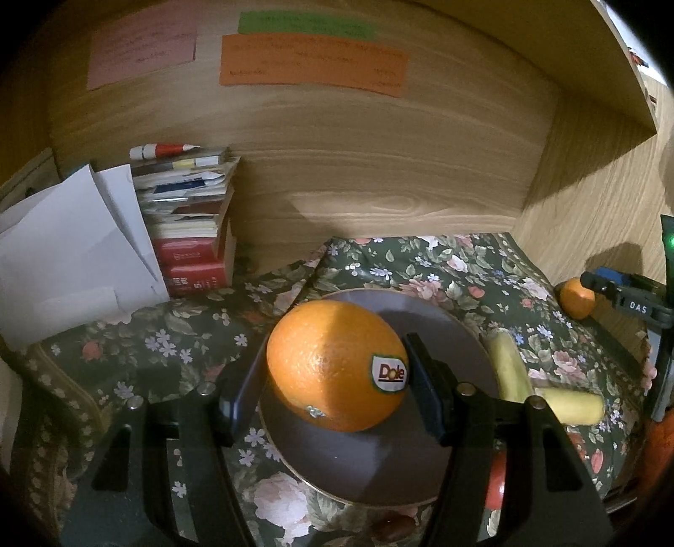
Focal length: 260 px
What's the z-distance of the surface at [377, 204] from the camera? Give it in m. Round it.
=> 0.35 m
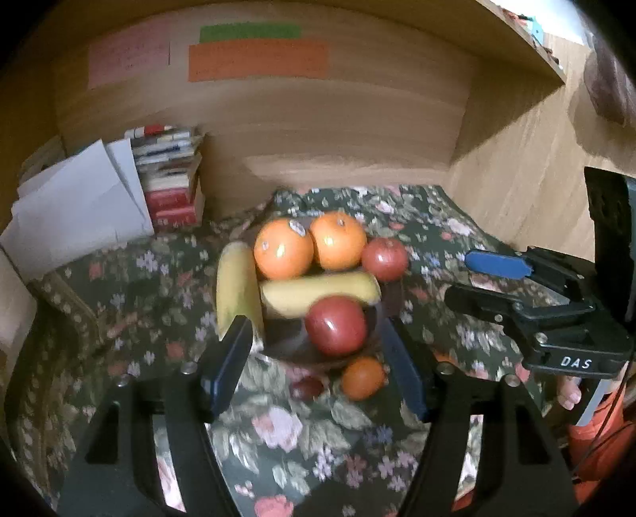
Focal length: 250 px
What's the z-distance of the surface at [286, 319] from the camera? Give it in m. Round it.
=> 0.22 m
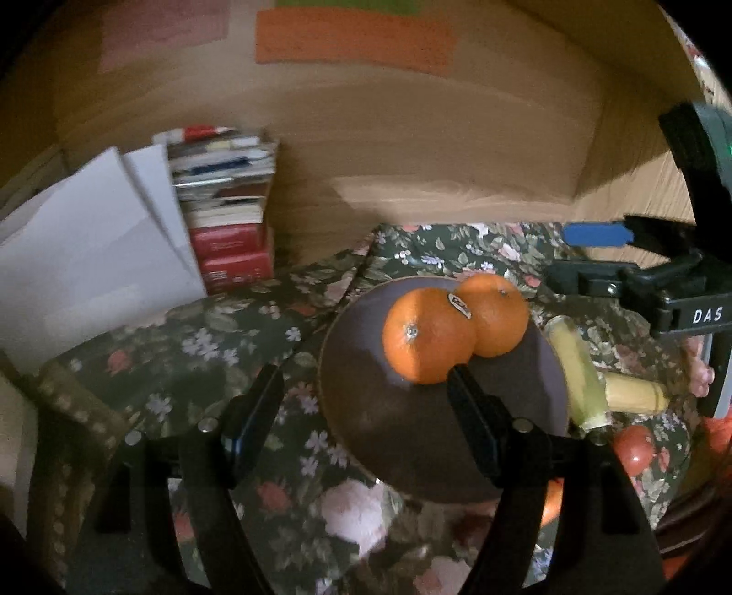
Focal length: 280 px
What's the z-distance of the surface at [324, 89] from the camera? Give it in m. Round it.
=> 0.22 m
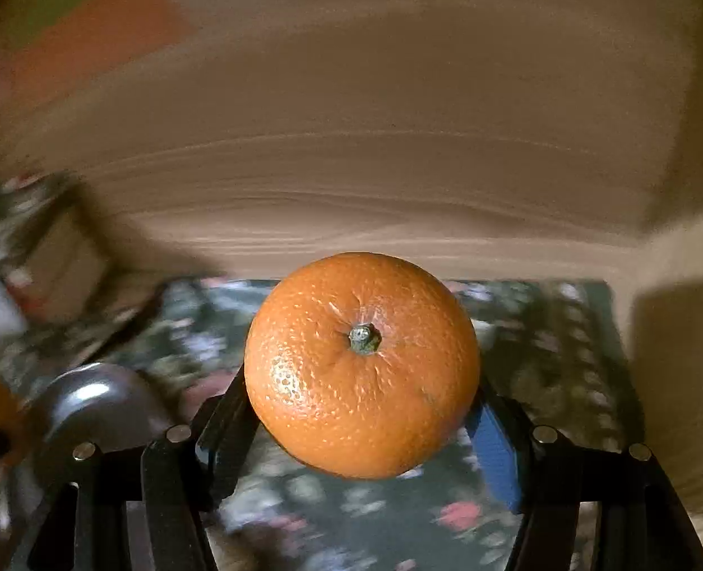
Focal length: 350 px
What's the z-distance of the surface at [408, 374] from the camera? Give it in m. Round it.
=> 0.08 m
